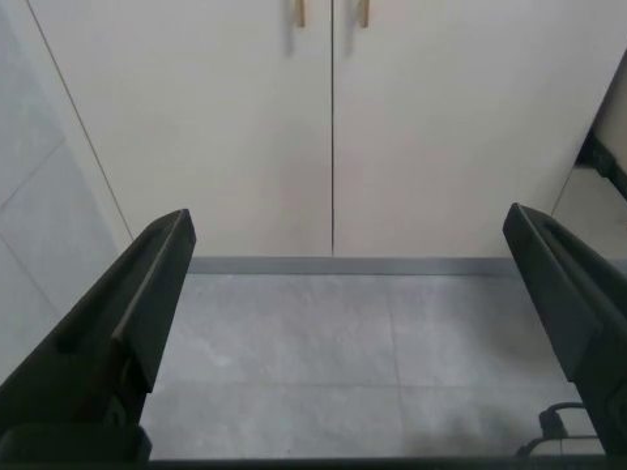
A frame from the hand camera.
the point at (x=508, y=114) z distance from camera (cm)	65.5
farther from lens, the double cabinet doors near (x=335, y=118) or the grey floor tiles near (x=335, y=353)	grey floor tiles
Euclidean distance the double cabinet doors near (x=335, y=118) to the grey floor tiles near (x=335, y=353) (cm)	46.6
